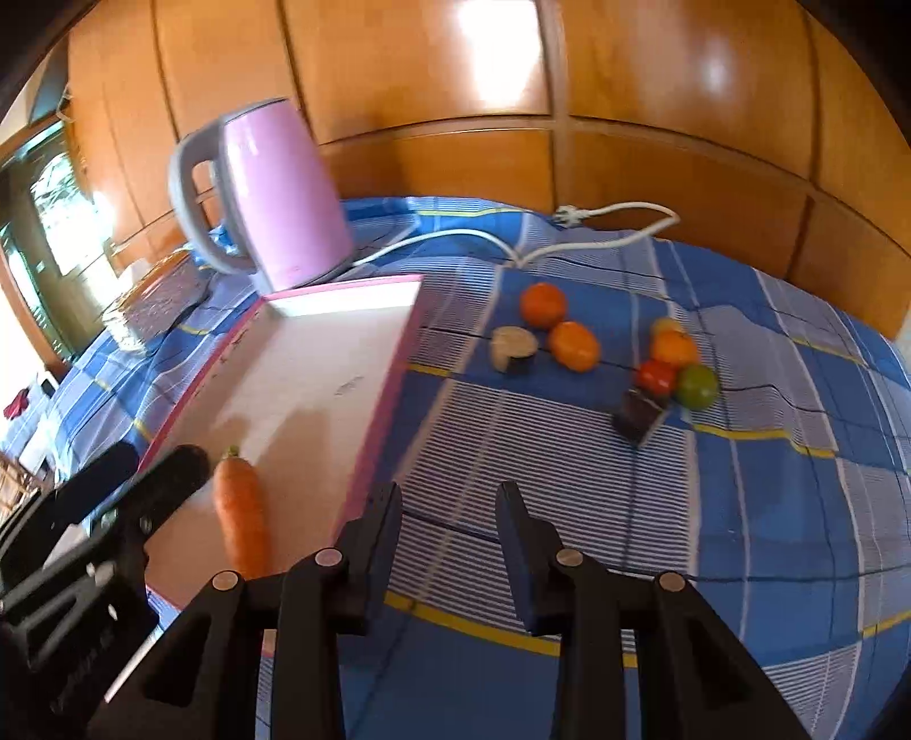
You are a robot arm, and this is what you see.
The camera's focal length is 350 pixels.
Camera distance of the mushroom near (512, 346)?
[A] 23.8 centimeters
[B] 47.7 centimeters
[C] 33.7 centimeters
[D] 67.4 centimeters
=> [A] 23.8 centimeters
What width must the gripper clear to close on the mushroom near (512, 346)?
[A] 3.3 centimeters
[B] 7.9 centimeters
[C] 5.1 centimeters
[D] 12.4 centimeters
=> [A] 3.3 centimeters
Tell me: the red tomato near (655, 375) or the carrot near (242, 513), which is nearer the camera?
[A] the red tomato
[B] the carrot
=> [B] the carrot
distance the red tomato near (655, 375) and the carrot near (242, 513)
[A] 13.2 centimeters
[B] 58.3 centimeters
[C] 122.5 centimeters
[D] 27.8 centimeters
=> [D] 27.8 centimeters
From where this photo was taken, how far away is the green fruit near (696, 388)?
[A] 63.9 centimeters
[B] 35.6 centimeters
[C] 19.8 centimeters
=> [C] 19.8 centimeters
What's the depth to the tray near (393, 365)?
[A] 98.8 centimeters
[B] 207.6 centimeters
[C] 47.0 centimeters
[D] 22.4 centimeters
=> [D] 22.4 centimeters
